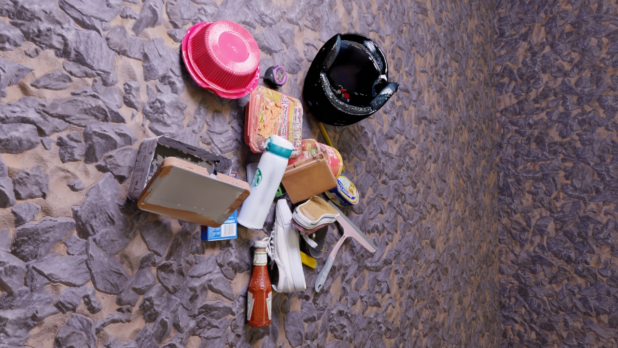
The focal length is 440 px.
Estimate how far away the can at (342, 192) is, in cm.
136.9
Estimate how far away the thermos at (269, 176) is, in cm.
104.9
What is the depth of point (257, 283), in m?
1.059
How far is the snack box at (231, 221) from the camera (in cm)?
101.8
